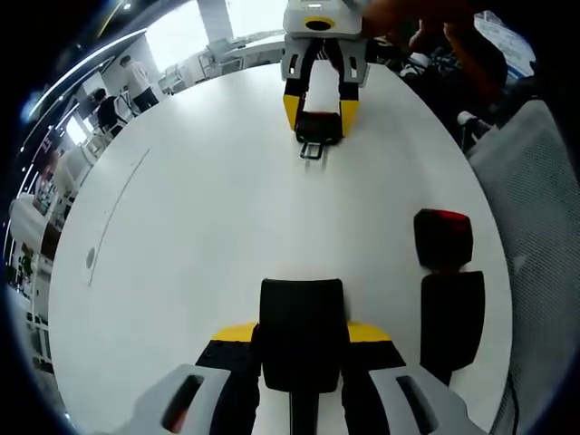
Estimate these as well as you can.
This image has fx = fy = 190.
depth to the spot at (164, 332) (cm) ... 14
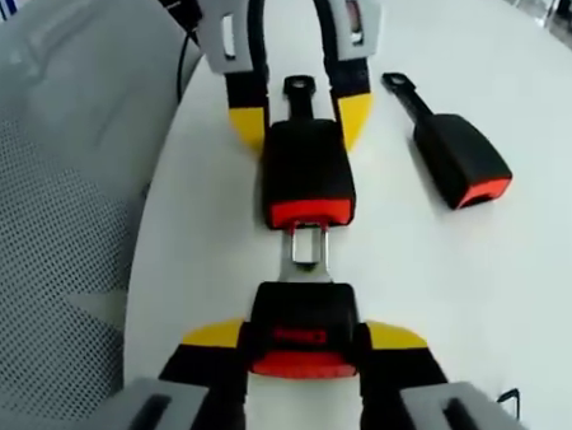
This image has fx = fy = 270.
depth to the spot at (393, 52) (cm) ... 26
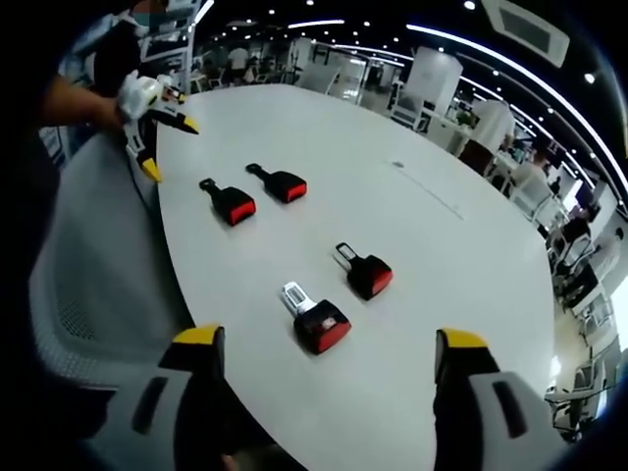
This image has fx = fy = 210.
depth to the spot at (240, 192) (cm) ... 31
